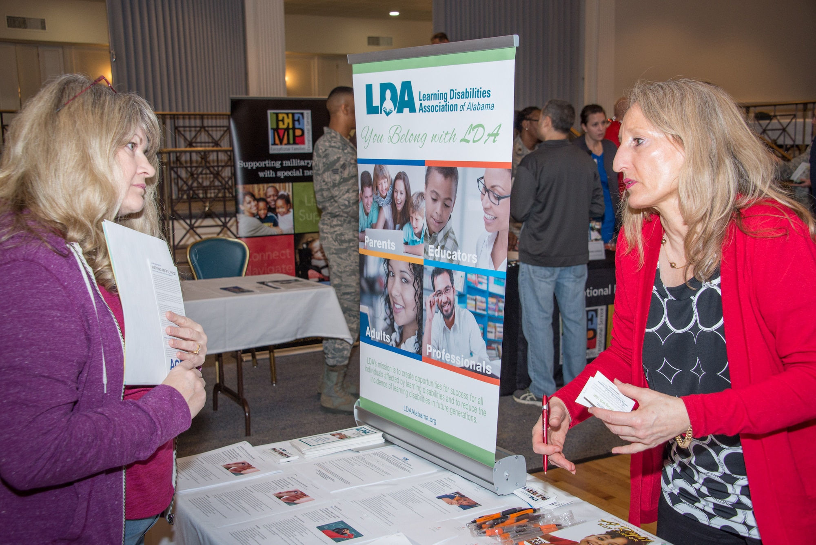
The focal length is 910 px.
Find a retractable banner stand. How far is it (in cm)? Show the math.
Pixel: (434, 238)
Endpoints: (434, 45), (437, 457)
Apparent span = √((437 − 434)² + (457 − 45)²) = 412 px
Real span ≈ 88.5 cm
Distance from the camera = focal length × real span / apparent span = 910 × 88.5 / 412 = 195.5 cm
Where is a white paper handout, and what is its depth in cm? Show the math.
Pixel: (144, 300)
Endpoints: (133, 230), (154, 383)
Apparent span = √((154 − 133)² + (383 − 230)²) = 154 px
Real span ≈ 25.8 cm
Distance from the camera = focal length × real span / apparent span = 910 × 25.8 / 154 = 152.5 cm
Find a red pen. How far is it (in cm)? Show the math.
Pixel: (544, 424)
Endpoints: (544, 394), (544, 474)
Apparent span = 474 − 394 = 80 px
Real span ≈ 14.6 cm
Distance from the camera = focal length × real span / apparent span = 910 × 14.6 / 80 = 166.1 cm
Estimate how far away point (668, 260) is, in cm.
170.6
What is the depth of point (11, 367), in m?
1.294
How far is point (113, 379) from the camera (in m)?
1.431
